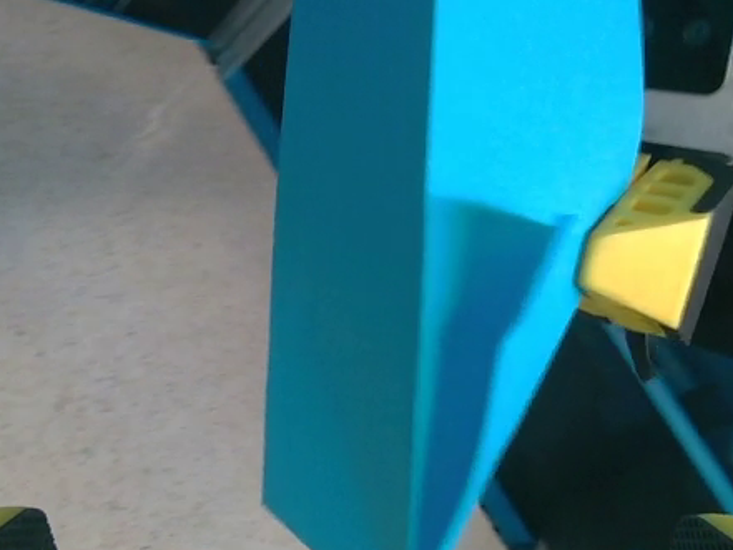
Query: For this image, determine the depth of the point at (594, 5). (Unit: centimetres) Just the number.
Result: 17.6
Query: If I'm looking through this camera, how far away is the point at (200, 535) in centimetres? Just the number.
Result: 41.1
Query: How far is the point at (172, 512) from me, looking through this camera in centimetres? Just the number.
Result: 40.4
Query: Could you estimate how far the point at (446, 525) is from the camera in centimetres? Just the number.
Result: 13.8
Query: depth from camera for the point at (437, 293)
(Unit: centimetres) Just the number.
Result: 13.9
